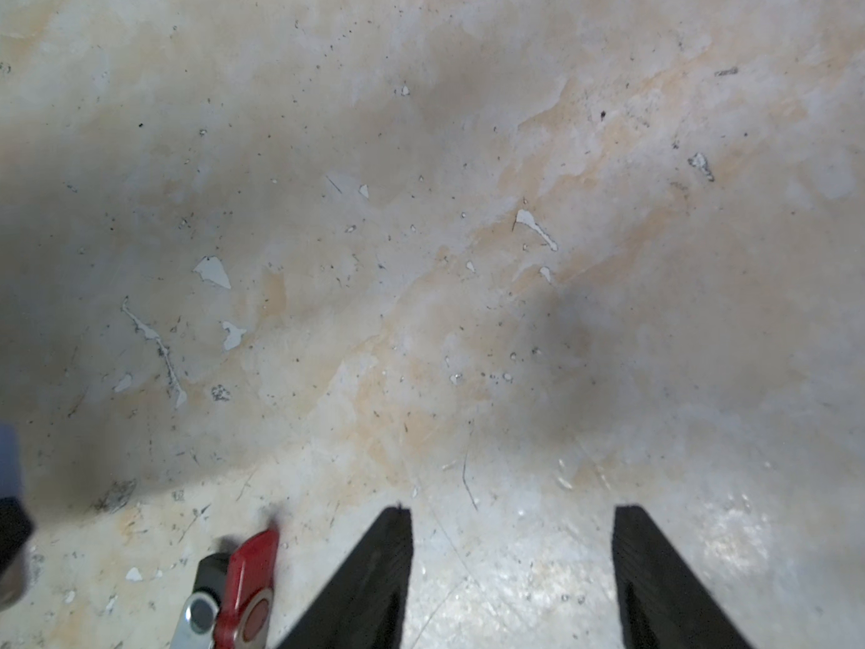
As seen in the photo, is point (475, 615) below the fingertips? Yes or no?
yes
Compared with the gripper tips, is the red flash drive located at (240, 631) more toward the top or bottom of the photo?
bottom
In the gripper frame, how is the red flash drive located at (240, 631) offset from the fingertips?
left by 9.1 cm, then down by 8.2 cm, then forward by 2.2 cm
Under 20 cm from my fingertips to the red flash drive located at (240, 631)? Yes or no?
yes
